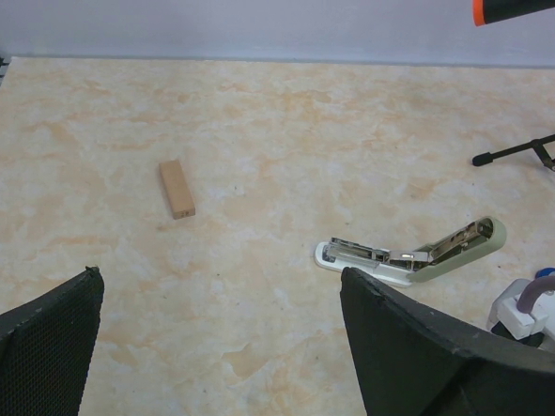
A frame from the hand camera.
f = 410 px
Operator: The gripper must shift which way to line up with the pale stapler @ [419, 256], left or right?
a. right b. left
Robot: a
Operator: How much do the fingers need to go left or right to get in line with the wooden block @ [177, 188]?
a. 52 millimetres to the left b. 52 millimetres to the right
Robot: a
